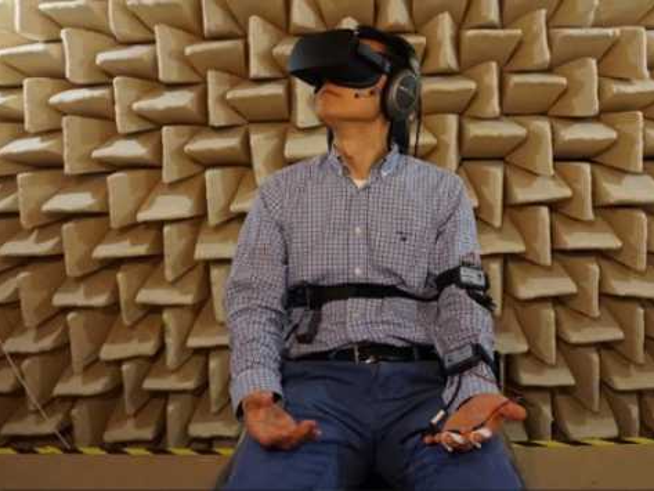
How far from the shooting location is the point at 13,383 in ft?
7.24

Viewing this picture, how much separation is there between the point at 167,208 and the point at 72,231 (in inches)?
13.1

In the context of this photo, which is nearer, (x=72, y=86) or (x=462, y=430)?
(x=462, y=430)

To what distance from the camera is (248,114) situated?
1.98 metres

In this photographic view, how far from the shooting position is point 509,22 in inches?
76.0

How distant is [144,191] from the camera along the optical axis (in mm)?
2085

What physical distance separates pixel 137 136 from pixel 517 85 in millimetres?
1199

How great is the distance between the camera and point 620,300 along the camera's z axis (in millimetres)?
2029

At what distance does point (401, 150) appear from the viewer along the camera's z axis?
162cm

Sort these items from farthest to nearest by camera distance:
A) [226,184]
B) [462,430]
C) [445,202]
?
[226,184]
[445,202]
[462,430]

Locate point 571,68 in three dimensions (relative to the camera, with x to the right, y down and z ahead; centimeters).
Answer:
(74, -54, 189)

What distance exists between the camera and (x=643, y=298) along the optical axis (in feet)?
6.61

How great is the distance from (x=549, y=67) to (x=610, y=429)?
1183 millimetres

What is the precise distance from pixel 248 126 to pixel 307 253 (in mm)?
712

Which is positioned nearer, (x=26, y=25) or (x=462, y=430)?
(x=462, y=430)

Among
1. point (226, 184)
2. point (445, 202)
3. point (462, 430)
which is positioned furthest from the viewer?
point (226, 184)

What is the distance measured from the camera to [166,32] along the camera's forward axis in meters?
1.95

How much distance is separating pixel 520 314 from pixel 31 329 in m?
1.65

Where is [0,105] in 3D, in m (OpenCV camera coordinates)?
(-1.05, -0.45, 2.09)

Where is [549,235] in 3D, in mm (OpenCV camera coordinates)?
(693, -30, 1944)

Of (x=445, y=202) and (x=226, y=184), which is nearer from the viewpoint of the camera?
(x=445, y=202)

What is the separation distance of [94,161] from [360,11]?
966 millimetres

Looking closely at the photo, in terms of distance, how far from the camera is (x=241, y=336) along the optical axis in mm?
1397
